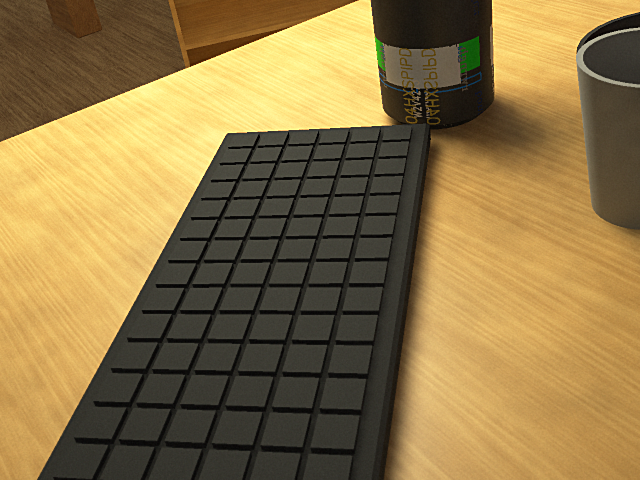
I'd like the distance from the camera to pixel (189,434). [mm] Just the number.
311

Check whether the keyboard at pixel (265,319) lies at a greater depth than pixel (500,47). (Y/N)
N

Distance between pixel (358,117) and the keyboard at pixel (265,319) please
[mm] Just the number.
222

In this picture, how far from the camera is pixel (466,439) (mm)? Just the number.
311

